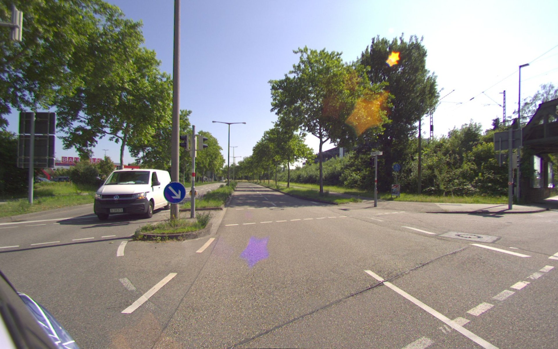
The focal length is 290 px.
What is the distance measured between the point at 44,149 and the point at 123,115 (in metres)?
14.3

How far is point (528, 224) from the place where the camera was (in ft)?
37.1

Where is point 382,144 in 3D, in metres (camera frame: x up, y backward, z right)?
(2.93, -30.45, 11.31)

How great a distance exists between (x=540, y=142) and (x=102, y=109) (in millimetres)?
38200

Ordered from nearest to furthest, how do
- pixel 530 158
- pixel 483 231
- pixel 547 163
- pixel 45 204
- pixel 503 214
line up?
pixel 483 231 < pixel 503 214 < pixel 45 204 < pixel 530 158 < pixel 547 163

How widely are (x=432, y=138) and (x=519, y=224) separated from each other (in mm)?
30738

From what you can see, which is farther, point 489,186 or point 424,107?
point 424,107

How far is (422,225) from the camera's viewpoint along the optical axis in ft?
35.4

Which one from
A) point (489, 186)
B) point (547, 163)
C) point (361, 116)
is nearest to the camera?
point (361, 116)

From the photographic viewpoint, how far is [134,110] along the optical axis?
2441 centimetres

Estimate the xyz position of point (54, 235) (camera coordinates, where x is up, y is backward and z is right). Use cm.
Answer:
(-162, -781, -592)

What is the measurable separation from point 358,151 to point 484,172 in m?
11.4

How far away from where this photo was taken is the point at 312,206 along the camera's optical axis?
18.4 m

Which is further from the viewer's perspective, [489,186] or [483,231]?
[489,186]

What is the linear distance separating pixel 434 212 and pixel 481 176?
37.4 feet

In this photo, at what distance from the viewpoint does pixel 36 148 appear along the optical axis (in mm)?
15660

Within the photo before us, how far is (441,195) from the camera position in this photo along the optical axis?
81.2 ft

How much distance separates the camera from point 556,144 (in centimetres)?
2830

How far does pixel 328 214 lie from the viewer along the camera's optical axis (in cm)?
1398

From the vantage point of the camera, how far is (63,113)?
2365 centimetres

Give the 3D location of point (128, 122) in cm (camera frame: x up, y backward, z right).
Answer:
(455, -2652, -1338)

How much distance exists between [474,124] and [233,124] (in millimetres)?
31307

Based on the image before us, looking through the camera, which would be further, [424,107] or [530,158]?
[424,107]
